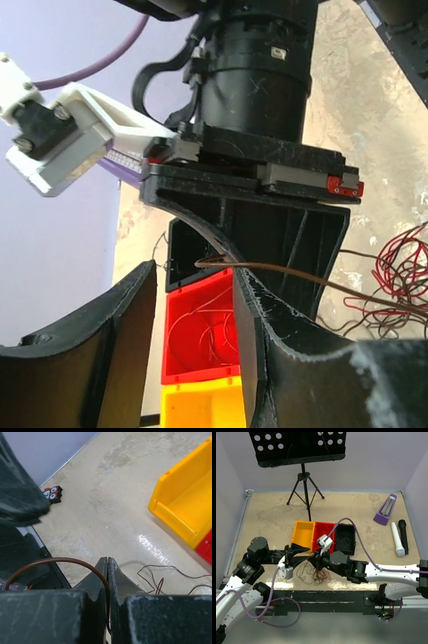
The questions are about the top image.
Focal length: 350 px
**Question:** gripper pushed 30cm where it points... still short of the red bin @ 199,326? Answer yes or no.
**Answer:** No

